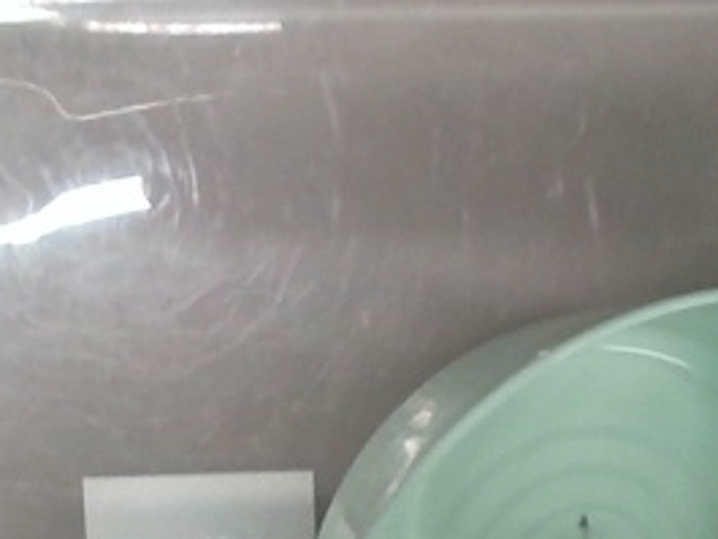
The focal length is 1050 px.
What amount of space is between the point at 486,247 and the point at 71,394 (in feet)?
0.278

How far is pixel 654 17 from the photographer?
199 mm

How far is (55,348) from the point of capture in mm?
202

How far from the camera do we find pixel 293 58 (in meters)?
0.199

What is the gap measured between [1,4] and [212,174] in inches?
1.96

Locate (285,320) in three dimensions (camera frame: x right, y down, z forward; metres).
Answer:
(-0.014, 0.010, 0.203)

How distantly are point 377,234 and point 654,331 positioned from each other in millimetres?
54

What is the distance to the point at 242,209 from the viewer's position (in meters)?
0.201

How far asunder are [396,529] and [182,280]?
6.2cm

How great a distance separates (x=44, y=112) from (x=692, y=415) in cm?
13.3

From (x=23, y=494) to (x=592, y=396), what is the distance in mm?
111

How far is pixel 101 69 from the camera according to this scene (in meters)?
0.198

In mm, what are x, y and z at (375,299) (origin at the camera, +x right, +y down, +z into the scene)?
(3, 6, 203)

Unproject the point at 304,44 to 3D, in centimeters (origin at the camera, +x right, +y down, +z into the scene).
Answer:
(-1.0, -4.2, 19.8)

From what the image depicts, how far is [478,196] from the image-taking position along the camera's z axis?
0.661 feet

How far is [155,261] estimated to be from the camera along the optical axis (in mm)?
201

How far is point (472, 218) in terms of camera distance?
202 millimetres

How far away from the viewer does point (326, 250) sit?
0.202 m
